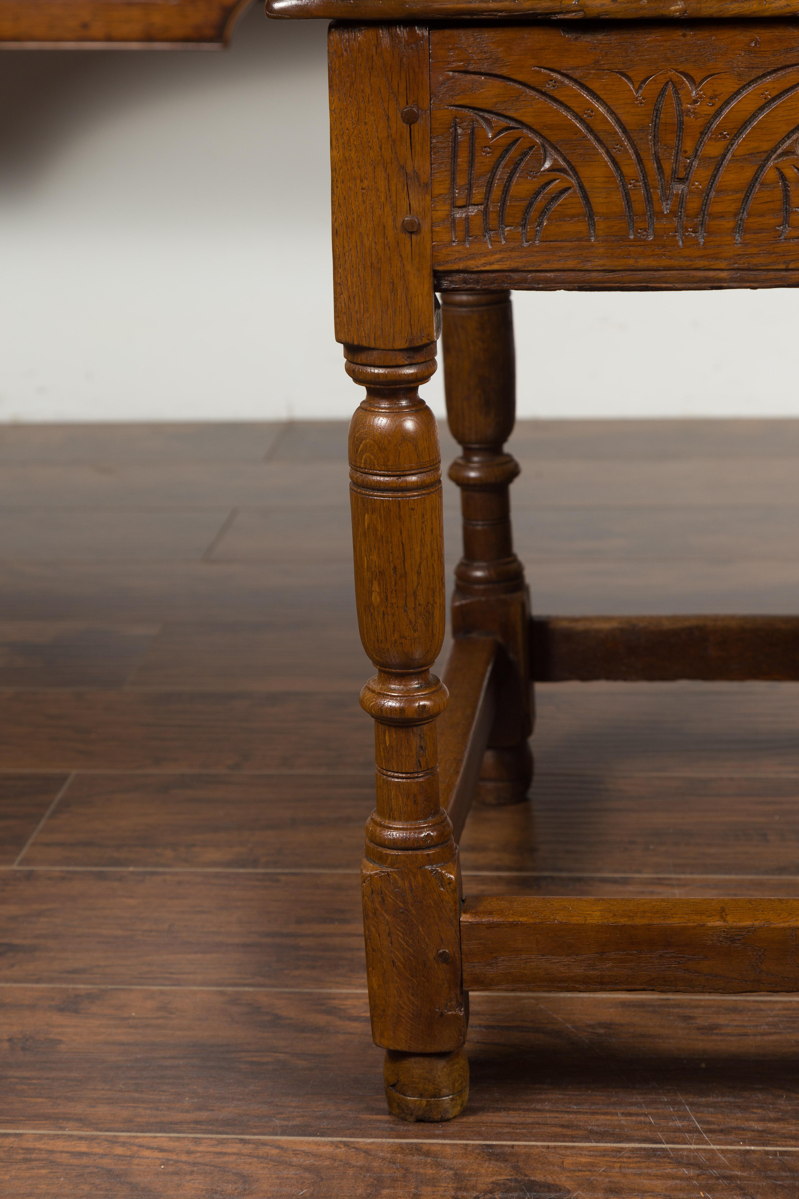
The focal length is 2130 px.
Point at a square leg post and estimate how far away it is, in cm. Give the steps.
Position in the image: (395, 554)
Endpoints: (370, 25), (421, 1116)
Span in the image = sqrt((421 - 370)**2 + (1116 - 25)**2) = 1092 px
Physical span ~ 61.8 cm
Depth = focal length * physical span / span in the image = 2130 * 61.8 / 1092 = 120.5 cm
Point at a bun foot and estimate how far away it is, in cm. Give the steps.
Position in the image: (425, 1085)
Endpoints: (383, 1082), (467, 1085)
Span in the image = sqrt((467 - 383)**2 + (1085 - 1082)**2) = 84 px
Physical span ~ 5.1 cm
Depth = focal length * physical span / span in the image = 2130 * 5.1 / 84 = 129.3 cm
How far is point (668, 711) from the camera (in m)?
1.889
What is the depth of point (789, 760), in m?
1.746
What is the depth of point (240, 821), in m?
1.664
